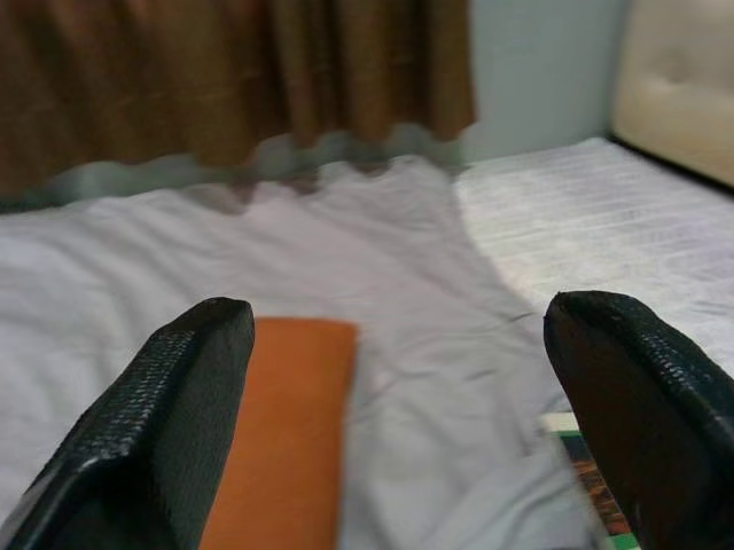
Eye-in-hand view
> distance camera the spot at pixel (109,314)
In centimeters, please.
About 62.3 centimeters from the camera.
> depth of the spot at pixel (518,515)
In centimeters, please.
31.0 centimeters or so.
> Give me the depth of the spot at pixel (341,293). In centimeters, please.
Close to 62.8 centimeters.
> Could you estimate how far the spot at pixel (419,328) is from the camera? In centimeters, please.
It's about 55.0 centimeters away.
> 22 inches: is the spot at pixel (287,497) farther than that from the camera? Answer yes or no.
No.
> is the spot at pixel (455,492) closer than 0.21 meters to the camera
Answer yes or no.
No.
